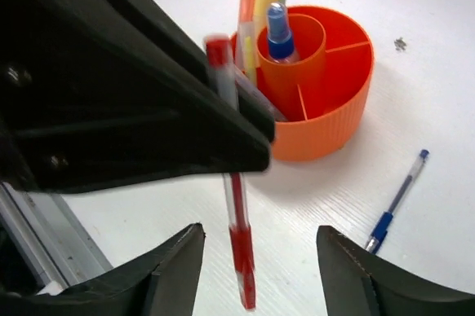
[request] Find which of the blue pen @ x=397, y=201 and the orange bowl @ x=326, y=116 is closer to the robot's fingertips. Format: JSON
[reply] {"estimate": "orange bowl"}
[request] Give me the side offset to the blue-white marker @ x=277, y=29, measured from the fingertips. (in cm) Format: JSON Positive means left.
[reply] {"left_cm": -1.4}
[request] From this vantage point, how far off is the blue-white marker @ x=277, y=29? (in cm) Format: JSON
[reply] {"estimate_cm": 25.1}
